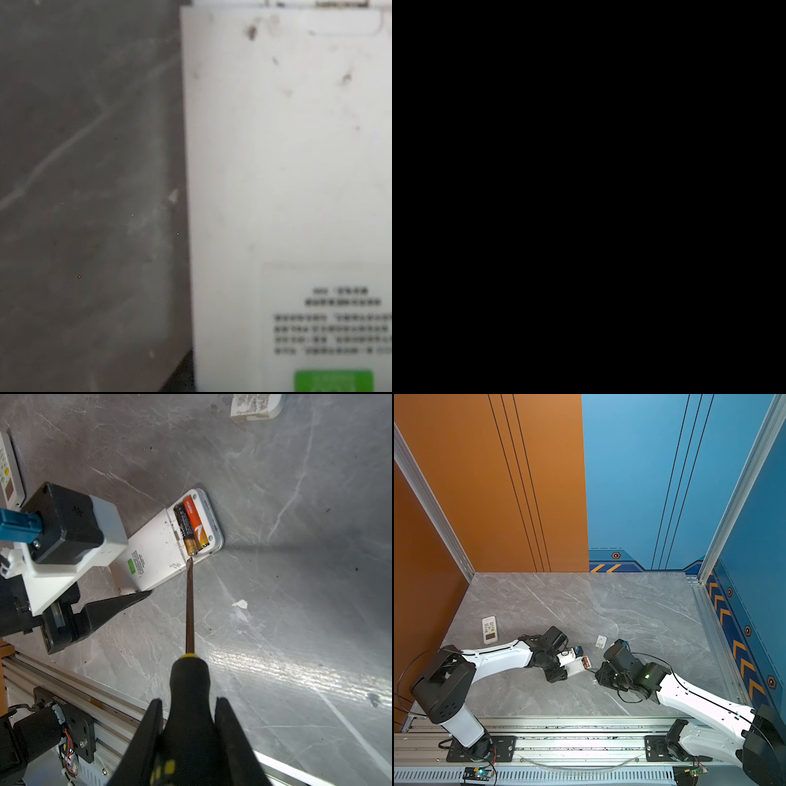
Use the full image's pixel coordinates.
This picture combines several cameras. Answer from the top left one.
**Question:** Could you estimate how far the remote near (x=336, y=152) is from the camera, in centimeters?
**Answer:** 6.9 cm.

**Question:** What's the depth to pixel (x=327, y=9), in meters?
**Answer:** 0.064 m.

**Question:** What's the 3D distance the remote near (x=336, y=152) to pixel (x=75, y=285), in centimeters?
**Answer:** 7.0 cm.

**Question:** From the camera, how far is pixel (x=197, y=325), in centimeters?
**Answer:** 8.7 cm.

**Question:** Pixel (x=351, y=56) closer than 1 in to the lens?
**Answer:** No.

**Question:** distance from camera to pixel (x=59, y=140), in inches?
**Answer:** 4.1 in.

